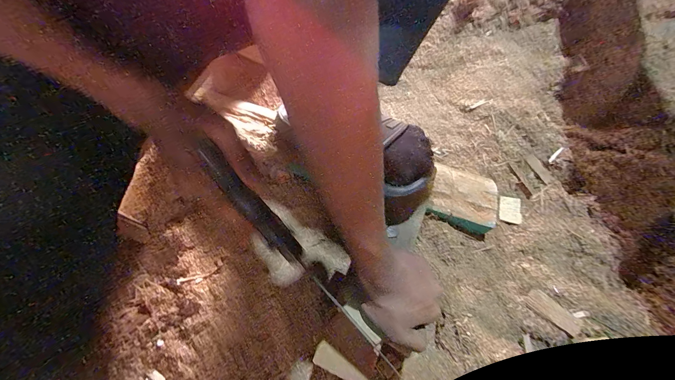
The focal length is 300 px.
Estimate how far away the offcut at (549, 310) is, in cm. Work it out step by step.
Edges: (527, 293), (581, 334)
True span ≈ 9.1 cm
Span in pixels = sqrt((581 - 527)^2 + (334 - 293)^2) = 68 px
Distance from the camera = focal length * true span / span in pixels = 300 * 9.1 / 68 = 40.1 cm
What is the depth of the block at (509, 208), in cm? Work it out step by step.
Edges: (511, 197), (511, 224)
True span ≈ 4.2 cm
Span in pixels = 224 - 197 = 27 px
Distance from the camera = focal length * true span / span in pixels = 300 * 4.2 / 27 = 46.7 cm
